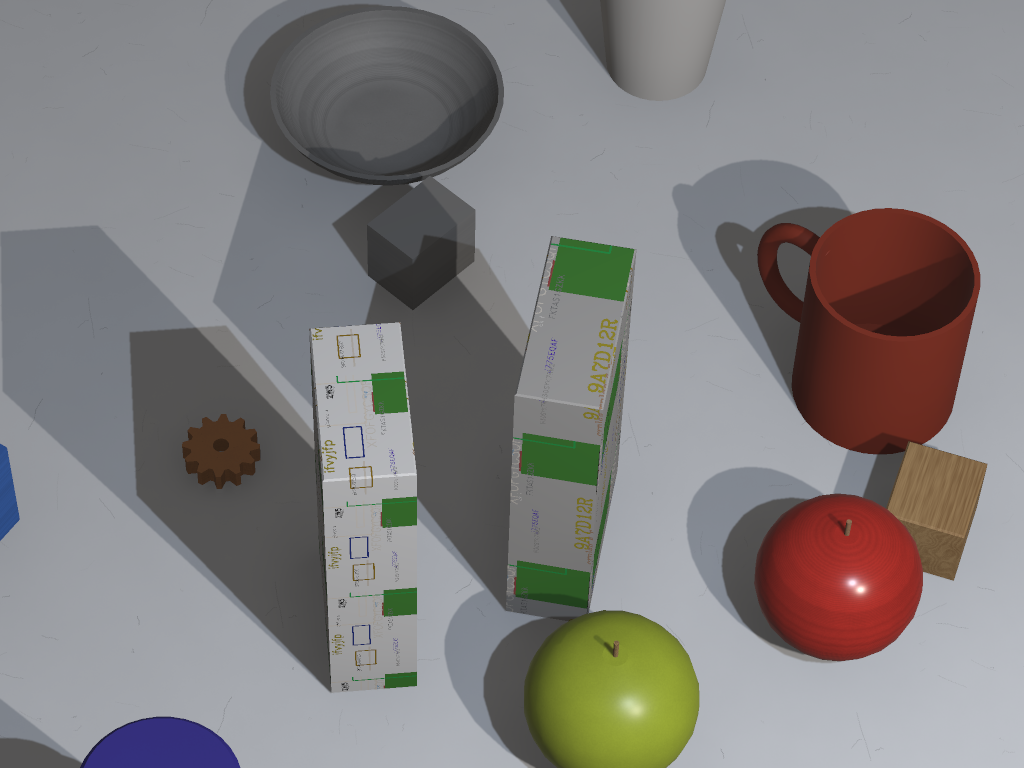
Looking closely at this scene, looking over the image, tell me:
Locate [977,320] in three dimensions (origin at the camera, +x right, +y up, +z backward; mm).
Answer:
(241, 33, -1639)

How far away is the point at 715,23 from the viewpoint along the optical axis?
168.9 cm

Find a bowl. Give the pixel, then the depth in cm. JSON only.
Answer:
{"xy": [387, 94], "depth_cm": 171.8}

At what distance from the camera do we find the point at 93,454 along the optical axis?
1.575 metres

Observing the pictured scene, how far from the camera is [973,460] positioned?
153.8 centimetres

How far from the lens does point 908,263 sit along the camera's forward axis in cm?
158.8

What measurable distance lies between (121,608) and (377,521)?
0.636 ft

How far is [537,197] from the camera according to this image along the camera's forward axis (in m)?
1.682

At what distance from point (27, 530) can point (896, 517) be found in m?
0.422

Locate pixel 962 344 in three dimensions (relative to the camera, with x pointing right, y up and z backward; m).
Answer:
(0.220, 0.019, -1.544)

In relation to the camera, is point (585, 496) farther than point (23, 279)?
No

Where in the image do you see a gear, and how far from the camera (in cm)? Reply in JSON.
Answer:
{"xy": [224, 440], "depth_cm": 157.1}

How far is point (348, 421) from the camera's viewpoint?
4.511 ft

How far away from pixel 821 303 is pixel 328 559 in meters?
0.285

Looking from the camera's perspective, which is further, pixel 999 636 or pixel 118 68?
pixel 118 68

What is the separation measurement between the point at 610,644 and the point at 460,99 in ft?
1.306

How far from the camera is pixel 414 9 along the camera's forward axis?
1.718 meters

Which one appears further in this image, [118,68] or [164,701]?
[118,68]

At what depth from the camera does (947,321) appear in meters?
1.594
